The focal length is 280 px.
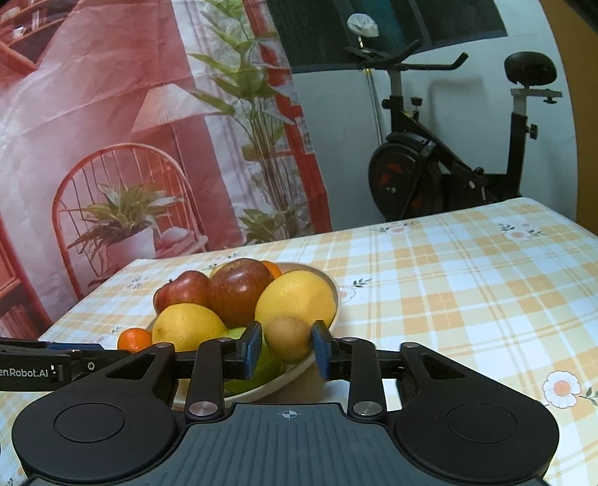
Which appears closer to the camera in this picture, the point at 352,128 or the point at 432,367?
the point at 432,367

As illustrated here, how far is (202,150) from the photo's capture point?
753 millimetres

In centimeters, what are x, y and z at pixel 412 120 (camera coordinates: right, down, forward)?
(54.7, -60.5, 100.5)

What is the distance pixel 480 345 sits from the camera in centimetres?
15.4

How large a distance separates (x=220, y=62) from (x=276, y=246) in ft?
2.264

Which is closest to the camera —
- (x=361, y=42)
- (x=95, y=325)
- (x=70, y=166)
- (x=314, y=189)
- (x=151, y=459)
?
(x=151, y=459)

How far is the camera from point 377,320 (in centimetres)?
22.0

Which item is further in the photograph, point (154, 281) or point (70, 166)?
point (70, 166)

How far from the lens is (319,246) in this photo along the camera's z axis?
0.401 meters

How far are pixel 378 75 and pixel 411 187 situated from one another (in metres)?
0.770

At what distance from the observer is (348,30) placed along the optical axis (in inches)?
50.96

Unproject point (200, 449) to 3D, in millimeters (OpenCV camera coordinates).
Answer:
(-17, 37, 44)

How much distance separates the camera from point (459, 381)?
0.060 meters

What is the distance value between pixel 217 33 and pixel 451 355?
1.022 meters

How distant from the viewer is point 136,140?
62.5cm

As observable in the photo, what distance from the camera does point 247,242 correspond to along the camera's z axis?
905mm

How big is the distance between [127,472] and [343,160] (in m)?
1.579

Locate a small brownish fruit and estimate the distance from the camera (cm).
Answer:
[288,338], 14.4 cm
